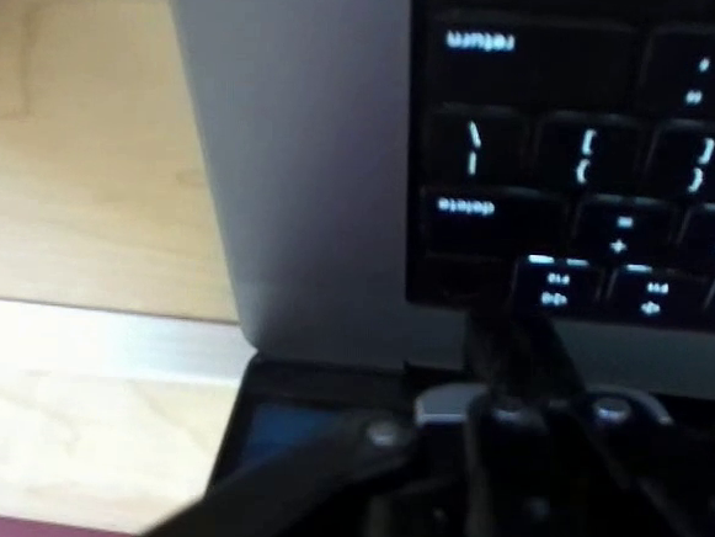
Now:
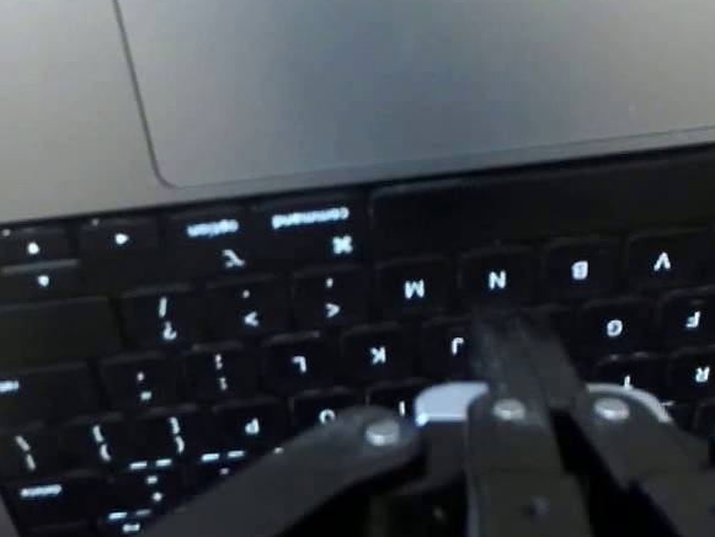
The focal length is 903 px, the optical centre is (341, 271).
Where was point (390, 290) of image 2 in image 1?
out of view
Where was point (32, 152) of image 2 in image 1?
out of view
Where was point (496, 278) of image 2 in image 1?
out of view
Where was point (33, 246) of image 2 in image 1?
out of view
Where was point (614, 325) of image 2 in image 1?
out of view
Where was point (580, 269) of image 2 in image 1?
out of view
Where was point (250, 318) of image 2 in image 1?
out of view
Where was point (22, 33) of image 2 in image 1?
out of view
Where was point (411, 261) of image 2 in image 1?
out of view
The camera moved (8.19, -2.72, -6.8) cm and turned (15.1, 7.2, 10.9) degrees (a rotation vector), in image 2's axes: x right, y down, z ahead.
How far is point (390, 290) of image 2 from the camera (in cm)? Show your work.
In image 1: out of view, so can't triangulate
Depth by eye ≈ 20.7 cm
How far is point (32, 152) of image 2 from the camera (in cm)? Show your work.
In image 1: out of view, so can't triangulate
Depth by eye ≈ 18.0 cm
